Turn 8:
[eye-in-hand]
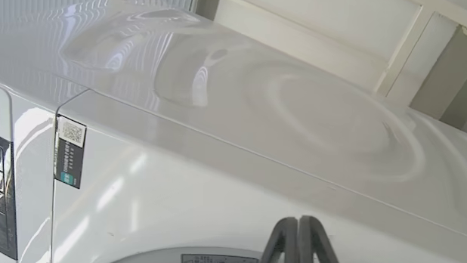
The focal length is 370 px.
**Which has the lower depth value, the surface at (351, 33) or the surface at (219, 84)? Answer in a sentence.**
Of the surface at (351, 33) and the surface at (219, 84), the shallower in depth is the surface at (219, 84).

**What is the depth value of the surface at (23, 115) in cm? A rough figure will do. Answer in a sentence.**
In this image, the depth of the surface at (23, 115) is roughly 32 cm.

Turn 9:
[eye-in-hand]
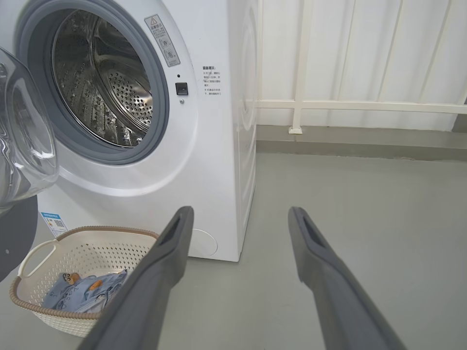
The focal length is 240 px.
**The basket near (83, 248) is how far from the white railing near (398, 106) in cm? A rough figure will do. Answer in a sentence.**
The distance from the white railing near (398, 106) to the basket near (83, 248) is 133 cm.

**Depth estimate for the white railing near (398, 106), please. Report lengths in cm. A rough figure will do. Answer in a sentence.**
The distance from the camera to the white railing near (398, 106) is 108 cm.

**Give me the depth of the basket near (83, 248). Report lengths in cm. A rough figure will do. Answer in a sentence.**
The basket near (83, 248) has a depth from the camera of 60 cm.

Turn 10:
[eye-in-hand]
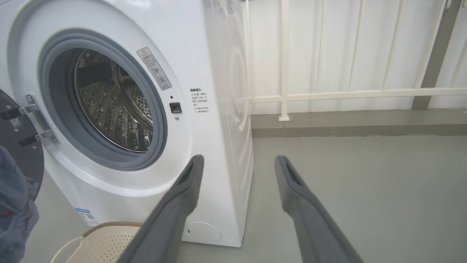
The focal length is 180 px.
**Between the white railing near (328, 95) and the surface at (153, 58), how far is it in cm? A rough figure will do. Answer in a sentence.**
The distance of the surface at (153, 58) from the white railing near (328, 95) is about 101 cm.

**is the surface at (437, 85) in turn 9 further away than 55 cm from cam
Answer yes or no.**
yes

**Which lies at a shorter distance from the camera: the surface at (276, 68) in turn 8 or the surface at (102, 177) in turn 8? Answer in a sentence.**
Checking the surface at (276, 68) in turn 8 against the surface at (102, 177) in turn 8, the one with less depth is the surface at (102, 177) in turn 8.

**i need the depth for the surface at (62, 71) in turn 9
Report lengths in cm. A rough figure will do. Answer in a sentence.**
The surface at (62, 71) in turn 9 sits 53 cm from the camera.

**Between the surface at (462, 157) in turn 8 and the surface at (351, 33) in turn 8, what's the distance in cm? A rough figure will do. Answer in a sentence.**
Measured point to point, the surface at (462, 157) in turn 8 and the surface at (351, 33) in turn 8 are 60 cm apart.

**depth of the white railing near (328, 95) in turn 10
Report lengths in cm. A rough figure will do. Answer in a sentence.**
The camera depth at the white railing near (328, 95) in turn 10 is 104 cm.

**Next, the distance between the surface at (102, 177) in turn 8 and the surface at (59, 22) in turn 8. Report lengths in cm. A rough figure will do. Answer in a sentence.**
The surface at (59, 22) in turn 8 lies at a distance from the surface at (102, 177) in turn 8 of about 22 cm.

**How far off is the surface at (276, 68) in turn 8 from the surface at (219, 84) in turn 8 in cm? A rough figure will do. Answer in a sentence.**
The vector from the surface at (219, 84) in turn 8 to the surface at (276, 68) in turn 8 has a length of 13 cm.

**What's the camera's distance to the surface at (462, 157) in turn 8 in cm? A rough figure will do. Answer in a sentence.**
By my estimate, the surface at (462, 157) in turn 8 is 49 cm from the camera.

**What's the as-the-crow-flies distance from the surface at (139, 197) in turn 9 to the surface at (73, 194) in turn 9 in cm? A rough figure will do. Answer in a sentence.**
Measured point to point, the surface at (139, 197) in turn 9 and the surface at (73, 194) in turn 9 are 19 cm apart.

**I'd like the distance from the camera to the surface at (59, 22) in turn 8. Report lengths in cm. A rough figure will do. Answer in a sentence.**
Relative to the camera, the surface at (59, 22) in turn 8 sits at a depth of 45 cm.

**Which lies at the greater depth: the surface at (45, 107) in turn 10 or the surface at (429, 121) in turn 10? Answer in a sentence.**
Ranking the surface at (45, 107) in turn 10 and the surface at (429, 121) in turn 10 by depth, the farther comes out as the surface at (429, 121) in turn 10.

